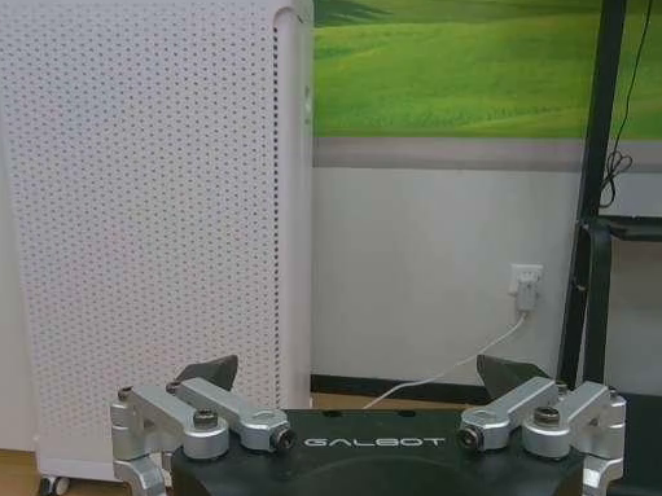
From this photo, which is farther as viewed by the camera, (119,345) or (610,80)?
(610,80)

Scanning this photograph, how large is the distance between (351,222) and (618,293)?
29.40 inches

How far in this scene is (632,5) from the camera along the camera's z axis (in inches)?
47.23

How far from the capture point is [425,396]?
4.910 ft

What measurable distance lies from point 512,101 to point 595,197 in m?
0.315

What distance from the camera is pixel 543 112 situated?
1.282 m

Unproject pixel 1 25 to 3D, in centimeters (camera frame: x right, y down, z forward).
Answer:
(-56.9, -38.6, 87.4)

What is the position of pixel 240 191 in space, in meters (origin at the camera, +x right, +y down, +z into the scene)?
(-0.158, -0.099, 0.888)

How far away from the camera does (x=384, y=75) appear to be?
1312 mm

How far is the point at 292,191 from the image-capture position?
905 mm

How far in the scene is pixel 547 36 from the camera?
1.240 metres

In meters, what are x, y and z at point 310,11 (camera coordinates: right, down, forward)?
(-0.043, -0.490, 1.046)

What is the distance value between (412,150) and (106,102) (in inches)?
30.09

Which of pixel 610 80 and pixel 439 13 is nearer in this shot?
pixel 610 80

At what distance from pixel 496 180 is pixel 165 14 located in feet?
2.933

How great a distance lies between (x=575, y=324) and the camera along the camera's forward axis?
1.276 meters

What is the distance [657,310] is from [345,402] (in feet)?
2.914

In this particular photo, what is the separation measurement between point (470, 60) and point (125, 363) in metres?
1.068

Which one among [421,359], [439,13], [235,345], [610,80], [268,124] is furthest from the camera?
[421,359]

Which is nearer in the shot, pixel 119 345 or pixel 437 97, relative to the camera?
pixel 119 345

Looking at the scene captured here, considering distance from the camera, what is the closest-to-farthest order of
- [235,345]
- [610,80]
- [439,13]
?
[235,345]
[610,80]
[439,13]

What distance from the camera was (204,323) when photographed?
3.138 feet

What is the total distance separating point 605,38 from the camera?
1122 mm
